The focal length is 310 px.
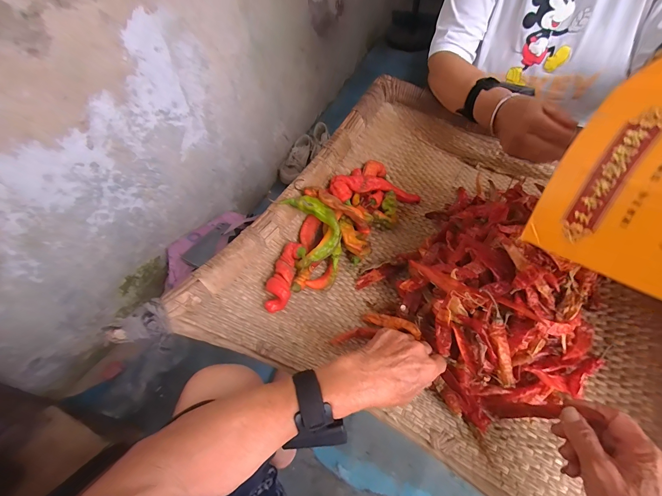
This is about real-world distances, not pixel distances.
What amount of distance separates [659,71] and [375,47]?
6.520 feet

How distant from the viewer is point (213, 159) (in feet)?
2.773

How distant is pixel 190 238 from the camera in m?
0.790

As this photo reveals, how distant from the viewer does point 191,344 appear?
801mm

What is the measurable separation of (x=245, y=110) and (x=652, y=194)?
904mm

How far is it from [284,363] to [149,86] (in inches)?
22.15

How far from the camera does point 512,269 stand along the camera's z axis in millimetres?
386

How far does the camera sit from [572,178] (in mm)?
246

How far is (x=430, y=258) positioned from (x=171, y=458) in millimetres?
377

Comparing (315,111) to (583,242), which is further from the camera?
(315,111)

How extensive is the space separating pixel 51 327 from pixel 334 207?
58.4 centimetres

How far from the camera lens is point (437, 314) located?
0.377 meters

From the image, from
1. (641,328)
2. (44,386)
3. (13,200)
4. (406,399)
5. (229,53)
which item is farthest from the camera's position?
(229,53)

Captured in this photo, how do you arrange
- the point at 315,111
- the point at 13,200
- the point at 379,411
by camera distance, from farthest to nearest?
the point at 315,111, the point at 13,200, the point at 379,411

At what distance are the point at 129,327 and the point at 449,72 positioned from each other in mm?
633

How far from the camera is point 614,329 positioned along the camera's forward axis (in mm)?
441

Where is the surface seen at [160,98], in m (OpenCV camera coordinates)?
(-0.339, -0.298, 0.615)

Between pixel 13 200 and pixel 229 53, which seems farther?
pixel 229 53

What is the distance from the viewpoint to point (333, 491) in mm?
647

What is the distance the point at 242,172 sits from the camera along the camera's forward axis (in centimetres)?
99.6

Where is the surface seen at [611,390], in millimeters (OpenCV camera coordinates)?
(364, 185, 401)

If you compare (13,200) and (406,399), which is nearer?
(406,399)

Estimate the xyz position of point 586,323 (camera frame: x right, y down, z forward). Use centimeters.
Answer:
(37.9, 11.1, 45.8)
